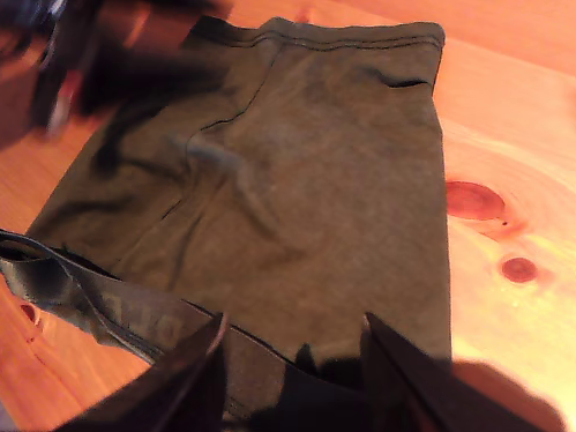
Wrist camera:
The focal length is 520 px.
Give an estimate of the distance between point <244, 209> and point <298, 287>. Give it in m. Number only.
Answer:
0.057
Estimate the distance from the camera to point <28, 429>. Give it in m. Number only.
Answer:
0.292
Range to point <244, 209>? Give it in m. Number only.
Answer:
0.291
How far from point <239, 38> is point <28, 429>? Give it in m. Number only.
Answer:
0.265
Tell me whether point <298, 287> is closer to the camera than point <414, 29>. Yes or no?
Answer:
Yes.
How distant is point <562, 276> from point <396, 112>? Give it in m. Number only.
Answer:
0.117
